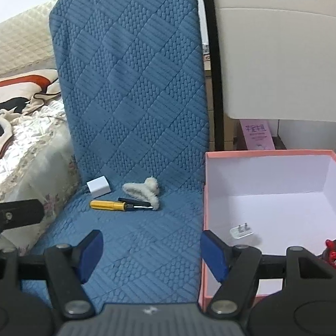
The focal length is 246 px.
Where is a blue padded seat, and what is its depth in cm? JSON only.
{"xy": [144, 236], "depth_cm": 49.9}
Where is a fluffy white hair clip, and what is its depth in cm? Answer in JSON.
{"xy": [144, 189], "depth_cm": 56.1}
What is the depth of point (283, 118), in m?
0.447
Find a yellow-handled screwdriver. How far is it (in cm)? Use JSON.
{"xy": [108, 205], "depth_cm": 56.8}
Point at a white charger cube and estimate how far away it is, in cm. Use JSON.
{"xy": [99, 186], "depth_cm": 61.4}
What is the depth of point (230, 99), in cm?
45.9
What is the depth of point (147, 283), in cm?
42.2
